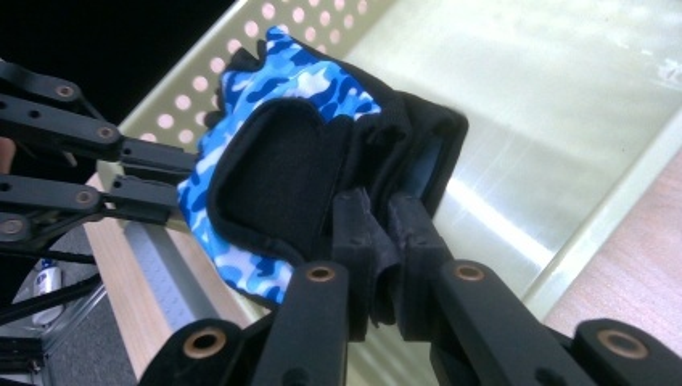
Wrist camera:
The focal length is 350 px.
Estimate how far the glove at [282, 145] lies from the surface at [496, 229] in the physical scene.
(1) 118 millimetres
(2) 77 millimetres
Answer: 1
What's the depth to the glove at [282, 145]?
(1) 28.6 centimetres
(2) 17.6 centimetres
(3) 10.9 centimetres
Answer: 3
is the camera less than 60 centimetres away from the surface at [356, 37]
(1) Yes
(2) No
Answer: 1
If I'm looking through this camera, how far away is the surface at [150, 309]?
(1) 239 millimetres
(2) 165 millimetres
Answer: 1
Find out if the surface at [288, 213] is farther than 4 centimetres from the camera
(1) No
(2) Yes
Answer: 2
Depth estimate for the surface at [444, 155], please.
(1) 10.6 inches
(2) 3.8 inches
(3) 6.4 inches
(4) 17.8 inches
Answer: 2
